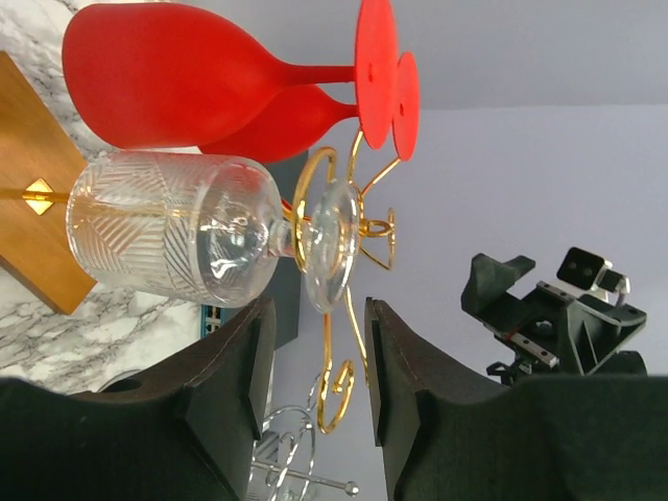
the spot at [256, 253] depth (from camera) (m) ... 0.174
foreground pick, the spot at [190, 26] vs the spot at [651, 187] ... spot at [190, 26]
which farther the spot at [2, 304] or the spot at [117, 262] ... spot at [2, 304]
